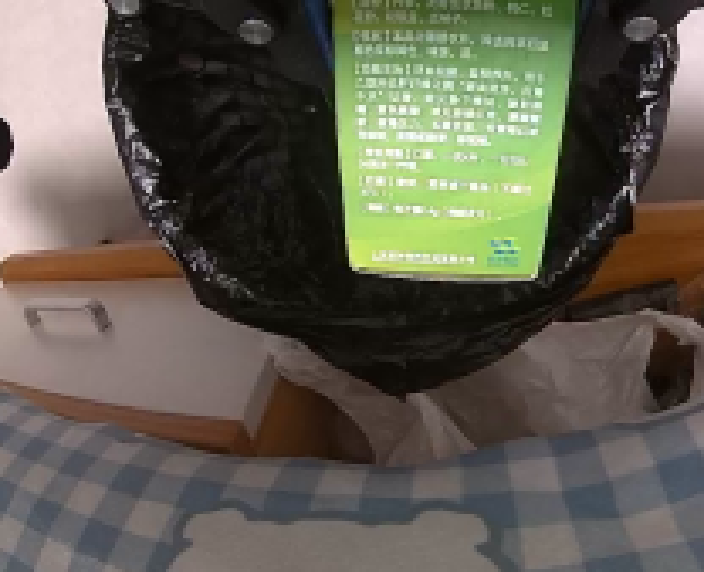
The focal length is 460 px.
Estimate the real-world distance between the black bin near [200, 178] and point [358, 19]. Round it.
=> roughly 19 cm
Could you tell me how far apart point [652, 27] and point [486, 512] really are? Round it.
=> roughly 13 cm
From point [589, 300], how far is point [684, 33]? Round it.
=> roughly 31 cm
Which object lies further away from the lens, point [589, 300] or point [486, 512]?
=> point [589, 300]
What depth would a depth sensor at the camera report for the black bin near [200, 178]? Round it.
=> roughly 25 cm
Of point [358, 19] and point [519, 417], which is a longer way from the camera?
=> point [519, 417]
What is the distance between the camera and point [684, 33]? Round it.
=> roughly 32 cm
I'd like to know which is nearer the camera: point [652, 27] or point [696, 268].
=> point [652, 27]
